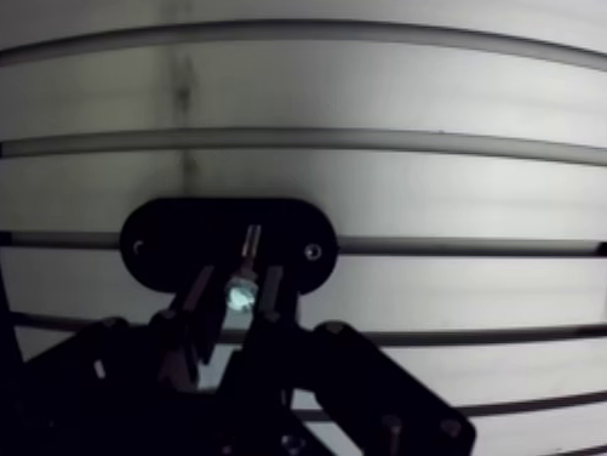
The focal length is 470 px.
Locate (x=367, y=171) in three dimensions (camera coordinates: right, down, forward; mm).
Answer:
(29, -26, 210)

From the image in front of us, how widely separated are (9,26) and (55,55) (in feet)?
0.115

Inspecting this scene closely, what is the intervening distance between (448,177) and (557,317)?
10.3 centimetres

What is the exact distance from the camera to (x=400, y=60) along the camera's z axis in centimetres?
19.6

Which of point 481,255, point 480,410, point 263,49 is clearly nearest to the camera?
point 263,49

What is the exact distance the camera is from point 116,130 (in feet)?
0.682

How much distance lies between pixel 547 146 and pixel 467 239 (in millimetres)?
64

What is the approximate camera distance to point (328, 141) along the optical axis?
8.37 inches

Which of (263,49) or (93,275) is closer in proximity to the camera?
(263,49)

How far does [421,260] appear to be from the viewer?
22.0 centimetres

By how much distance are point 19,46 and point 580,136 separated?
0.293 metres

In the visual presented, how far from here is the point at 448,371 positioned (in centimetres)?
23.5

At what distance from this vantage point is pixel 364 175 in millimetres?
210

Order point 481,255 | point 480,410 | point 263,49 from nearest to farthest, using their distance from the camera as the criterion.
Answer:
1. point 263,49
2. point 481,255
3. point 480,410

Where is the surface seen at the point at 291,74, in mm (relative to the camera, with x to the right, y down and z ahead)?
(-6, -68, 199)

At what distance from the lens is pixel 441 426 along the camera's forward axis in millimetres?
90

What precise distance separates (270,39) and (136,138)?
0.263ft

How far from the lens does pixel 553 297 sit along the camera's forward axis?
22.2 centimetres

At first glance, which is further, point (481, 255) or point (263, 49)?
point (481, 255)

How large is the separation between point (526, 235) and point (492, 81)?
78mm

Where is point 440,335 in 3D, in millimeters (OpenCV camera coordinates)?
(73, 57, 236)

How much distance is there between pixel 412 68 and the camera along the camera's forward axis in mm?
196
